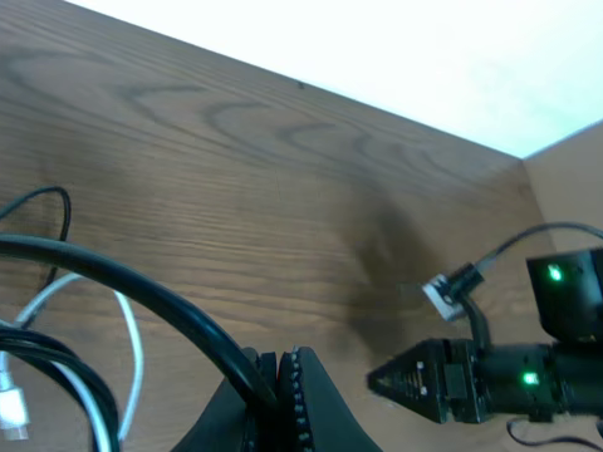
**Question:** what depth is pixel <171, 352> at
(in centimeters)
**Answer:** Approx. 34.7 centimeters

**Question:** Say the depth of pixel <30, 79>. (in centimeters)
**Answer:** Approx. 35.8 centimeters

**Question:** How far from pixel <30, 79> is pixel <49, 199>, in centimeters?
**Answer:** Approx. 12.0 centimeters

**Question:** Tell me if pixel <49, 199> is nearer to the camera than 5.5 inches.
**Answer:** No

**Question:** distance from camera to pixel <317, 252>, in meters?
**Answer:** Approx. 0.489 meters

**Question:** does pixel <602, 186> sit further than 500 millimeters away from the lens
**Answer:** Yes

